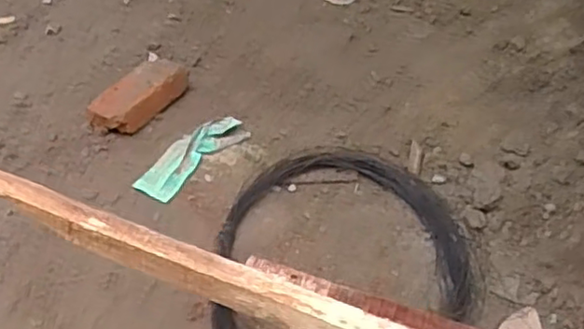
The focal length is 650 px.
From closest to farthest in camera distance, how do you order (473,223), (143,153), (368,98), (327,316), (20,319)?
1. (327,316)
2. (20,319)
3. (473,223)
4. (143,153)
5. (368,98)

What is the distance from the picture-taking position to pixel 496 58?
1205mm

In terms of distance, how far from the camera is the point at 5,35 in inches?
49.62

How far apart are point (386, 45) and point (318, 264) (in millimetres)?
529

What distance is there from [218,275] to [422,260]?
1.633ft

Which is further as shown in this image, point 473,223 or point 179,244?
point 473,223

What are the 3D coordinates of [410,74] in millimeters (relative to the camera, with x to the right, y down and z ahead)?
(216, -163, 1179)

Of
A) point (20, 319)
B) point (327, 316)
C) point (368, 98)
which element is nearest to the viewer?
point (327, 316)

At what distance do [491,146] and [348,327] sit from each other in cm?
67.9

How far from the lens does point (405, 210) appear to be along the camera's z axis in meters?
0.953

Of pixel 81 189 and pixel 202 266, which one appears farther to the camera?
pixel 81 189

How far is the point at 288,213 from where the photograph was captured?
0.941m

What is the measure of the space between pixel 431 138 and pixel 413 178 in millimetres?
92

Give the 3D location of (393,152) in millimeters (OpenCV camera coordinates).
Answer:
(160, -18, 1027)

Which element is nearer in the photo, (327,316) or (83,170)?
(327,316)

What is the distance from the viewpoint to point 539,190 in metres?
0.980

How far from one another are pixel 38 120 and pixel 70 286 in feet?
1.153

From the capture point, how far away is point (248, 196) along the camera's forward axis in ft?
3.039

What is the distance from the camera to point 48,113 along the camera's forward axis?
3.606 ft

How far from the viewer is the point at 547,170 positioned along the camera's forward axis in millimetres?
1005

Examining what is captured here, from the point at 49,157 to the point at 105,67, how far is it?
246 millimetres

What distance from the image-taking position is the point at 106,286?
2.860 feet

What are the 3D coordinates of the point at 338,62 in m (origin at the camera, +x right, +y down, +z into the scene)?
(0.086, -0.189, 1.202)
